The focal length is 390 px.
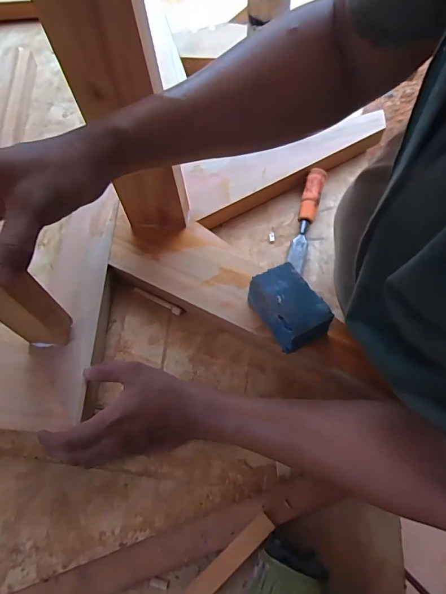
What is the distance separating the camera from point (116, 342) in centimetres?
48.5

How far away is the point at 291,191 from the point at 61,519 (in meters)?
0.504

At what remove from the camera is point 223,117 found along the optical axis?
0.318 meters

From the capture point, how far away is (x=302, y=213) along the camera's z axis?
1.779ft

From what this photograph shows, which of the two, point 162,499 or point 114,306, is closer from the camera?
point 162,499

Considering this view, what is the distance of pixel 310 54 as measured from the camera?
1.000 feet

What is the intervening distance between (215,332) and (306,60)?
0.303 m

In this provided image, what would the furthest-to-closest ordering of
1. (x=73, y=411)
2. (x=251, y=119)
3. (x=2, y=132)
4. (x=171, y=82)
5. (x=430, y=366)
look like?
(x=171, y=82), (x=2, y=132), (x=73, y=411), (x=251, y=119), (x=430, y=366)

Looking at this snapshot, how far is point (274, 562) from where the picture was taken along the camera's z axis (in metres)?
0.325

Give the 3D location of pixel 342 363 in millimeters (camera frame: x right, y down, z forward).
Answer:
(130, 73, 420)

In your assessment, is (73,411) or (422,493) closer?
(422,493)

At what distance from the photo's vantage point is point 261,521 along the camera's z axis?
373mm

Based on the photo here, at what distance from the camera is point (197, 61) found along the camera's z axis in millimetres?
683

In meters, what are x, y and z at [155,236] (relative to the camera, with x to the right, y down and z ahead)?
(-0.091, -0.081, 0.519)

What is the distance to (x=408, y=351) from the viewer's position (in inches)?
9.86

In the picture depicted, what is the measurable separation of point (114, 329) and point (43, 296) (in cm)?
10.6

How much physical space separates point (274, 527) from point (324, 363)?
0.171m

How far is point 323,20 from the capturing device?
0.995 feet

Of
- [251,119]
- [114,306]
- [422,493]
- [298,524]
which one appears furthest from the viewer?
[114,306]

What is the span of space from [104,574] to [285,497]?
0.607ft

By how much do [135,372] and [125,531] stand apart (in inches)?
6.26

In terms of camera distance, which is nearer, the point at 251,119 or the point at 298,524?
the point at 251,119

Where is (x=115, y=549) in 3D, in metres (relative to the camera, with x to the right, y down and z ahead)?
(-0.106, 0.250, 0.381)
